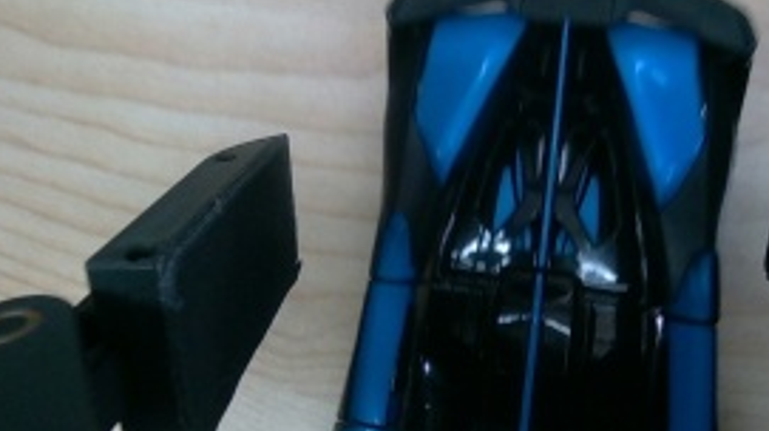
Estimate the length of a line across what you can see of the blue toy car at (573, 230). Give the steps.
True size ≈ 6.0 cm
Edge pixels: (383, 214), (714, 243)
Size in the image = √((714 − 383)² + (243 − 214)²) = 332 px
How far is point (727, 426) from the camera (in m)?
0.122
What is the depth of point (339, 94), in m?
0.151
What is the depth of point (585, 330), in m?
0.104
